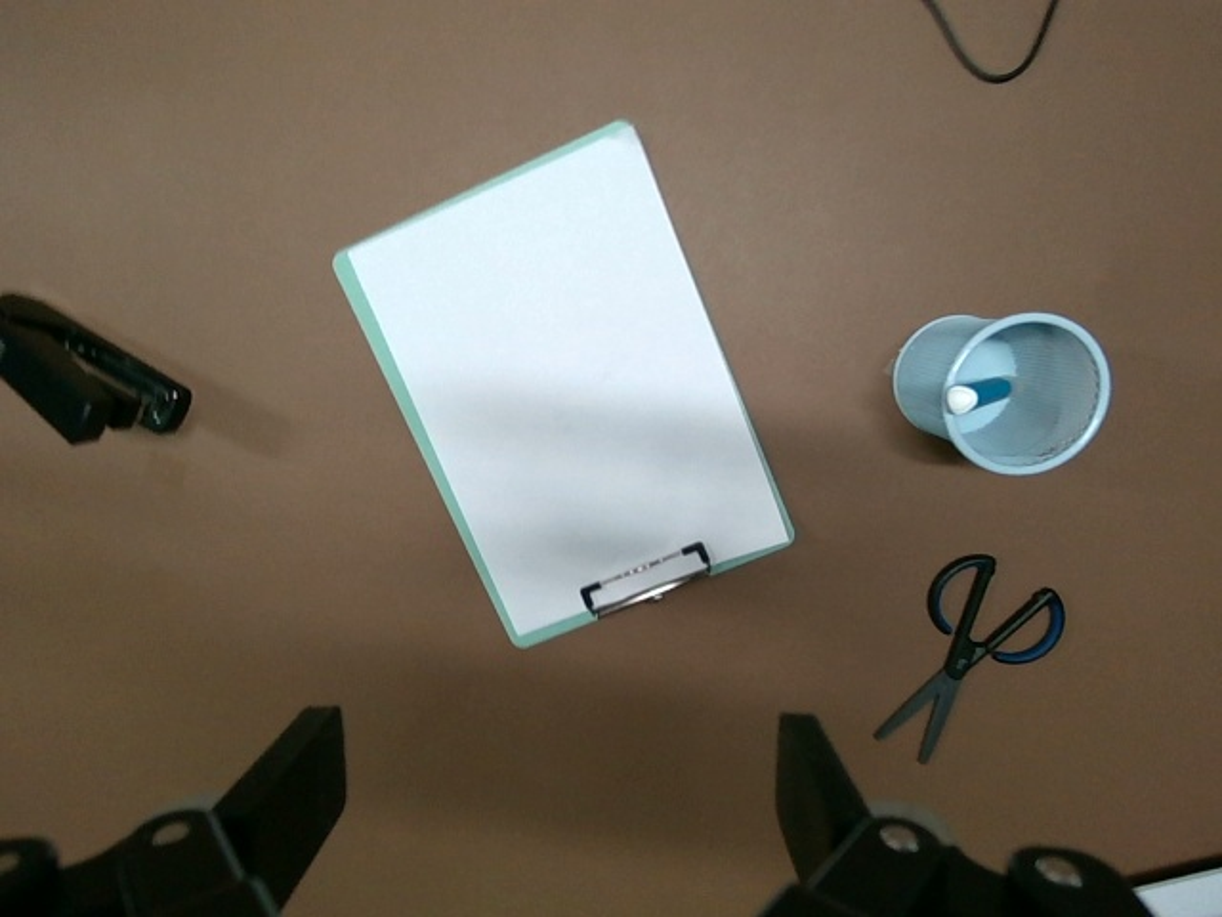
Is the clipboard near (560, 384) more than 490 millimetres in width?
No.
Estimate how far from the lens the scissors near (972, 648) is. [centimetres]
About 52.7 centimetres from the camera.
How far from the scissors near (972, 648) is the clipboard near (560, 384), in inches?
Around 13.7 inches.
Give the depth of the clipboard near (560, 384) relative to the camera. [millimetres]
Its depth is about 512 millimetres.
